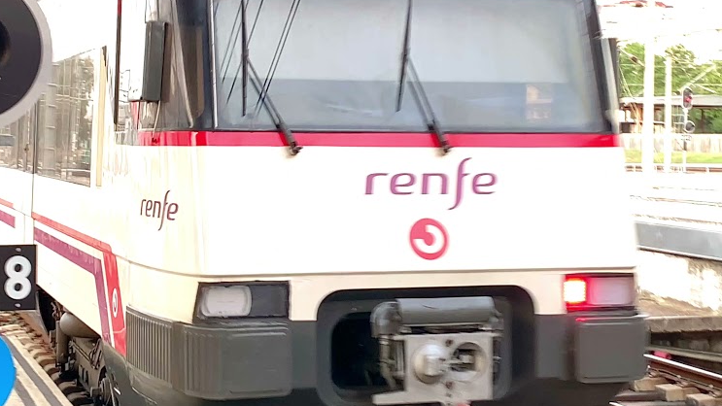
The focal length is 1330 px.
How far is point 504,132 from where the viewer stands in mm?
6533

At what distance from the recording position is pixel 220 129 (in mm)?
6064

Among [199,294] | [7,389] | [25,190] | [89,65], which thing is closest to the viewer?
[7,389]

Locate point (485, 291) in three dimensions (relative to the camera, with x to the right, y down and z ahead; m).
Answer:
(0.61, 0.44, 6.53)

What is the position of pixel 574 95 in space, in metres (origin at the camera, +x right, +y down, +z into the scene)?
(1.08, -0.54, 6.73)

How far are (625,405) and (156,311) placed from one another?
525 cm

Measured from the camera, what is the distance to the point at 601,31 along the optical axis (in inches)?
269

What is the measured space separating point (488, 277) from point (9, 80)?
2737 millimetres

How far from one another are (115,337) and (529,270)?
2.25 meters

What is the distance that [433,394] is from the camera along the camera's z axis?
621cm

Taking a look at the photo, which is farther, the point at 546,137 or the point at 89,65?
the point at 89,65

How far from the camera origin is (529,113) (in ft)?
21.8

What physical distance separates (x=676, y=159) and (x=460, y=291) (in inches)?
2675

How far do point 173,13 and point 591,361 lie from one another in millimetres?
2613

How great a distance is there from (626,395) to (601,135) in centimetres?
472

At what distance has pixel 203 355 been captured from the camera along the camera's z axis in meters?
5.95

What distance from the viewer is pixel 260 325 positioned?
6003 mm

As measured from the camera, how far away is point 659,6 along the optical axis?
45.3 meters

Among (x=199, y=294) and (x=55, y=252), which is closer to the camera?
(x=199, y=294)

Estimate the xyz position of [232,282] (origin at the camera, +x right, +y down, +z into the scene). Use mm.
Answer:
(-577, 356, 6010)

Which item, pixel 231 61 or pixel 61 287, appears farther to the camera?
pixel 61 287

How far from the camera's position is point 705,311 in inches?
659

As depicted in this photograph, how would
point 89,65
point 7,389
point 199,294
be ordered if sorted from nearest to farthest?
1. point 7,389
2. point 199,294
3. point 89,65
